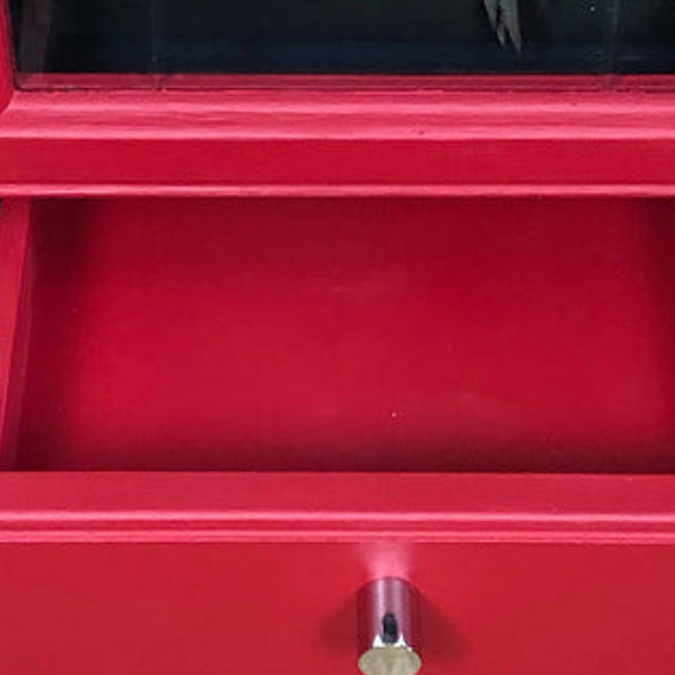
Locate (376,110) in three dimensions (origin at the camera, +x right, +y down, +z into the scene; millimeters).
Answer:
(14, -84, 768)

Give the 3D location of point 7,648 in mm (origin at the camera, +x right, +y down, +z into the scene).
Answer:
(-127, 120, 807)

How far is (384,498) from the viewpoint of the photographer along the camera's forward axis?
761mm

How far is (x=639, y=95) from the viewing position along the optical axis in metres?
0.77

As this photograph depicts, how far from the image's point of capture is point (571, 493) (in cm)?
76

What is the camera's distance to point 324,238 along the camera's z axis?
940 millimetres

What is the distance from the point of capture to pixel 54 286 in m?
0.91

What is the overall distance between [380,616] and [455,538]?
4 centimetres

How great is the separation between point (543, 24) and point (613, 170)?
0.06 m

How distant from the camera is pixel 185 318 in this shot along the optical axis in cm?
90

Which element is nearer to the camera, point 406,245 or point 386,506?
point 386,506

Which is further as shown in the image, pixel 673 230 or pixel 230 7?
pixel 673 230

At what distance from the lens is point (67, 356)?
885 millimetres

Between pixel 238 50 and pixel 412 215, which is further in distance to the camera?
pixel 412 215

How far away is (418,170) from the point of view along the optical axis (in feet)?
2.56

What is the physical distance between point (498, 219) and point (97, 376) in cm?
20

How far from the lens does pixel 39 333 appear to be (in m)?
0.89

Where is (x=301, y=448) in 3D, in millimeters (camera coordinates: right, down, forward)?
(-15, 46, 862)

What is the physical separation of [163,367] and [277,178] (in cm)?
13

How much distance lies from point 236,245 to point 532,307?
14cm

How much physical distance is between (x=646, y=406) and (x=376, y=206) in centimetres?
17
